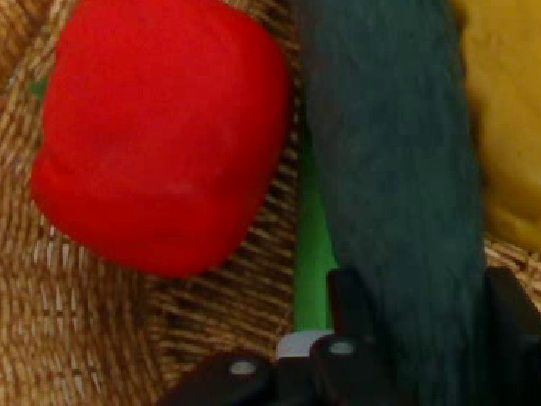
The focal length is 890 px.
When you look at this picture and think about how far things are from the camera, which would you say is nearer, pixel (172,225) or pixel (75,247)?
That would be pixel (172,225).
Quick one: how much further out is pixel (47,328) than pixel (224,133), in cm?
About 3.9 centimetres.
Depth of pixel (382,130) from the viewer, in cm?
Depth: 18.8 centimetres.
